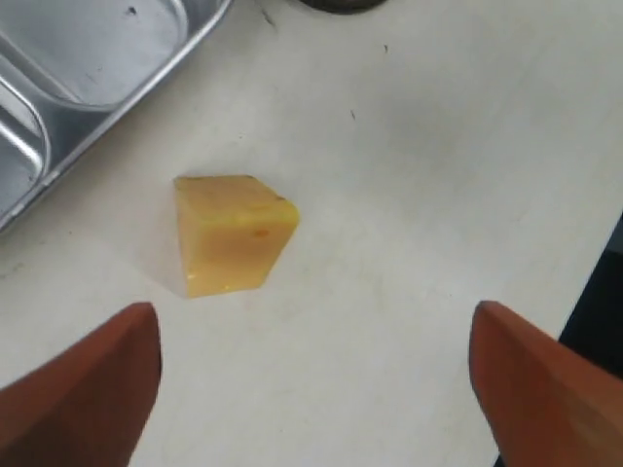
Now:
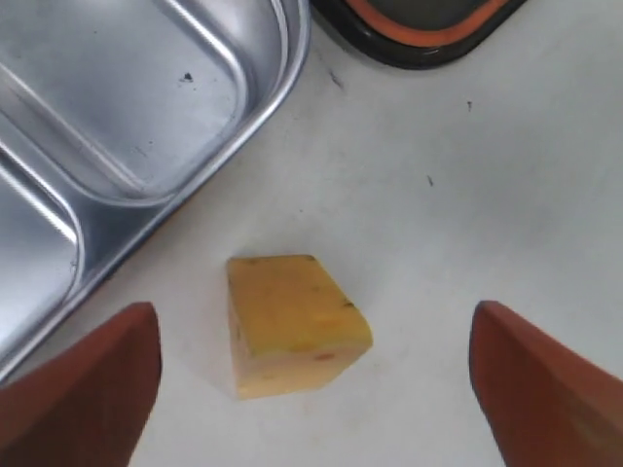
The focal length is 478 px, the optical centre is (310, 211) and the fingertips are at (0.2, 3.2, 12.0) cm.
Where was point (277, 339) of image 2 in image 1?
[222, 216]
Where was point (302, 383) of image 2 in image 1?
[242, 275]
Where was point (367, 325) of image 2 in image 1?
[295, 209]
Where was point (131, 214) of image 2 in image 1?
[89, 117]
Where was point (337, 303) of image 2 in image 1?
[271, 197]
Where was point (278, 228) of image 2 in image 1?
[220, 151]
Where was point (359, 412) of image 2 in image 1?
[291, 306]
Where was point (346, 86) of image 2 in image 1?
[277, 25]
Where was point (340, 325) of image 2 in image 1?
[273, 209]
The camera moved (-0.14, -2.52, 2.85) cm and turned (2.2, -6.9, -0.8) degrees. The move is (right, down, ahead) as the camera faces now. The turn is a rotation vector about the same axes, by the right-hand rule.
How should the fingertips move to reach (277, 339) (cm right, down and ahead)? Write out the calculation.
In image 1: (222, 216)
Lens distortion: small
Corrected for the turn = (222, 216) rotated by (-2.2, 6.9, 0.8) degrees = (280, 233)
Disparity in y = 233 − 339 = -106 px
Pixels from centre = 233 − 211 = 22 px
Depth = (focal length × move down − pixels from centre × move ahead) / disparity = (478 × (-2.52) − 22 × 2.85) / (-106) = (-1204.56 − 62.7) / (-106) = -1267.26 / (-106) = 12.0 cm
Right of the camera = (x − centre x) × depth / focal length = (277 − 310) × 12.0 / 478 = -0.8 cm
Down from the camera = (y − centre y) × depth / focal length = (339 − 211) × 12.0 / 478 = 3.2 cm
Offset = (right, down, depth) − fingertips = (-0.8, 3.2, 12.0) − (0.2, 3.2, 12.0) = (-1.0, 0.0, 0.0) cm
Between the fingers? yes
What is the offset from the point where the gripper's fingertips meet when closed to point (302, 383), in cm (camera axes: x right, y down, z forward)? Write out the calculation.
In image 1: (242, 275)
Lens distortion: small
Corrected for the turn = (242, 275) rotated by (-2.2, 6.9, 0.8) degrees = (299, 293)
Disparity in y = 293 − 383 = -90 px
Pixels from centre = 293 − 211 = 82 px
Depth = (focal length × move down − pixels from centre × move ahead) / disparity = (478 × (-2.52) − 82 × 2.85) / (-90) = (-1204.56 − 233.7) / (-90) = -1438.26 / (-90) = 16.0 cm
Right of the camera = (x − centre x) × depth / focal length = (302 − 310) × 16.0 / 478 = -0.3 cm
Down from the camera = (y − centre y) × depth / focal length = (383 − 211) × 16.0 / 478 = 5.8 cm
Offset = (right, down, depth) − fingertips = (-0.3, 5.8, 16.0) − (0.2, 3.2, 12.0) = (-0.5, 2.6, 4.0) cm
Between the fingers? no
